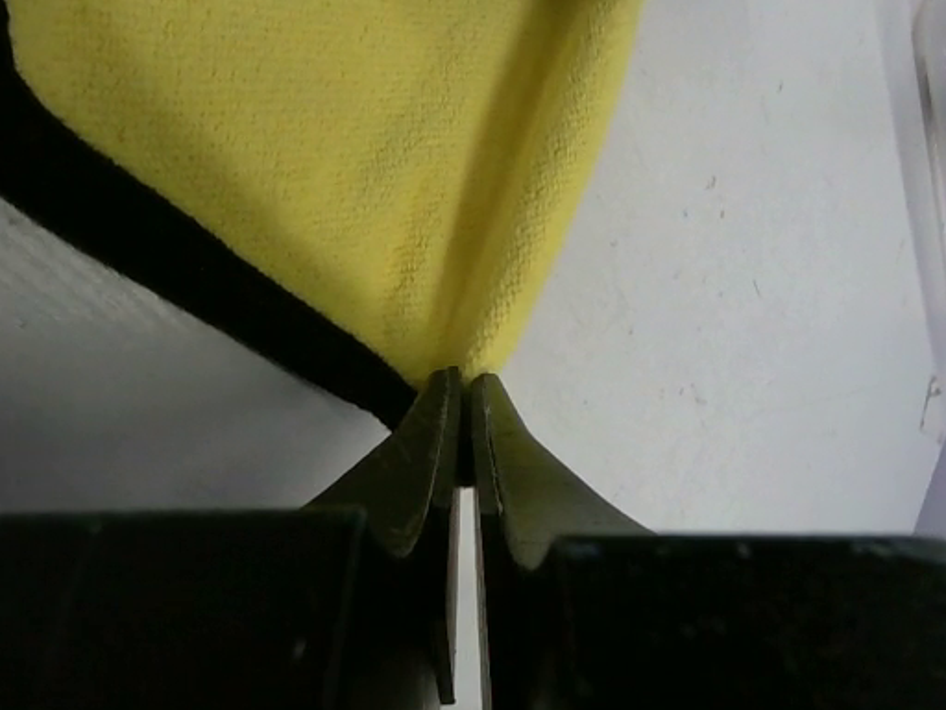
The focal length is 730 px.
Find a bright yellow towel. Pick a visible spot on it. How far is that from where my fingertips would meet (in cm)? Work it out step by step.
Where the fingertips would meet: at (466, 391), depth ≈ 14.9 cm
Bright yellow towel: at (353, 52), depth ≈ 15.2 cm
Ahead = object depth − fingertip depth = 15.2 − 14.9 = 0.3 cm
Right of the fingertips ≈ -2.4 cm
Down from the fingertips ≈ -7.1 cm
Total distance = √(ahead² + right² + down²) = √(0.3² + (-2.4)² + (-7.1)²) = 7.5 cm
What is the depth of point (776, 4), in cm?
28.2
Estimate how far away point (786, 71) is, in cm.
29.6
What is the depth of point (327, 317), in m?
0.157
